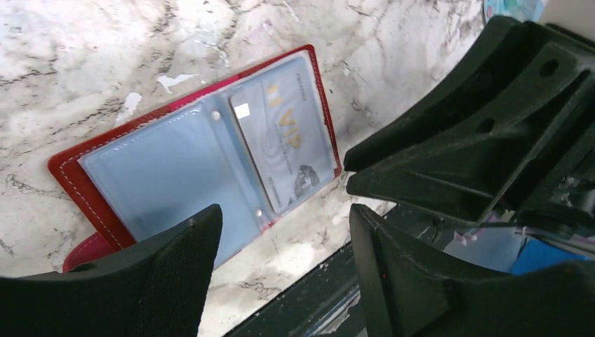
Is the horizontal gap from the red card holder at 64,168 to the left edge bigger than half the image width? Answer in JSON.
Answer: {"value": "no"}
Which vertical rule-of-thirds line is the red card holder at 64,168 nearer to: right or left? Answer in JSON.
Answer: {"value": "left"}
